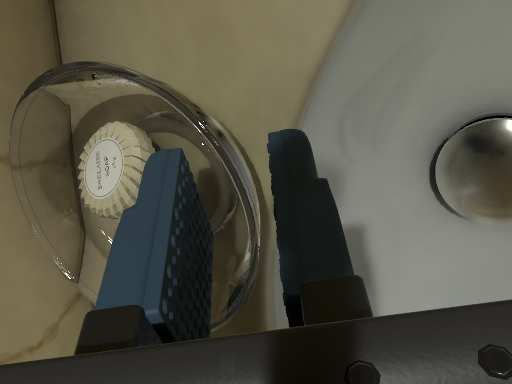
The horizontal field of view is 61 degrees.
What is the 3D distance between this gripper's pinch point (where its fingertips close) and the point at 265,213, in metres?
0.052

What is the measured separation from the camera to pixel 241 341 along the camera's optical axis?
0.066m

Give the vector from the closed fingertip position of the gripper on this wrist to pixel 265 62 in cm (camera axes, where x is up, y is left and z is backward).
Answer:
(4.4, -0.9, -2.1)

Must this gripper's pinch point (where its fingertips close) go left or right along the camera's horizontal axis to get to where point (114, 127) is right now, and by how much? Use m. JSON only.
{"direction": "left", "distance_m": 0.049}

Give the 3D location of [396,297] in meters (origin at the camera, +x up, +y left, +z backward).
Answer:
(-0.074, -0.099, -0.308)

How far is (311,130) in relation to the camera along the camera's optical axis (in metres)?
0.198

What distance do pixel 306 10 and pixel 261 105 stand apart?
0.119ft

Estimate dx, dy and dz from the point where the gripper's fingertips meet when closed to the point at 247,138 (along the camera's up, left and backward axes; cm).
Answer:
(2.0, -0.2, -3.7)

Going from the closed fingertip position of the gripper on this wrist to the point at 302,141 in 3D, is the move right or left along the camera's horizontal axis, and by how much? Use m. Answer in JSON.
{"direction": "right", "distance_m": 0.017}

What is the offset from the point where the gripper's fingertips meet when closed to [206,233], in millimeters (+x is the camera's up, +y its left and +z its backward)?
(-13, 10, -1)

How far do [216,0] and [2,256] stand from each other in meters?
0.143

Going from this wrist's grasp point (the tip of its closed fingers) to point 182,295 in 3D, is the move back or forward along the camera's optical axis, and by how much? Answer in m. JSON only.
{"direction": "back", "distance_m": 0.036}

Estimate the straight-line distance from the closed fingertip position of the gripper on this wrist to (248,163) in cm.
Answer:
4.3

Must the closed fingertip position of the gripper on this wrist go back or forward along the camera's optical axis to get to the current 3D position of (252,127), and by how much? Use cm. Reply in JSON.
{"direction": "forward", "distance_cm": 3.4}

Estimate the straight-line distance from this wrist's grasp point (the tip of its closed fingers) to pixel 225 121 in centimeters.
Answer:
4.7

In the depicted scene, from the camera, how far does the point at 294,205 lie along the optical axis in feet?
0.309

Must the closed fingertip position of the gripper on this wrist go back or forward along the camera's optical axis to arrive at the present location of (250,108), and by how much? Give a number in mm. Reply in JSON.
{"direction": "forward", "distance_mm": 31}

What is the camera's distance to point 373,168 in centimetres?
27.1

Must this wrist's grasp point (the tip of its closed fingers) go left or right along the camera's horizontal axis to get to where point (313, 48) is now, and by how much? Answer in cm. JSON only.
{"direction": "right", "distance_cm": 2.4}

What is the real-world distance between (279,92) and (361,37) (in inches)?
2.18
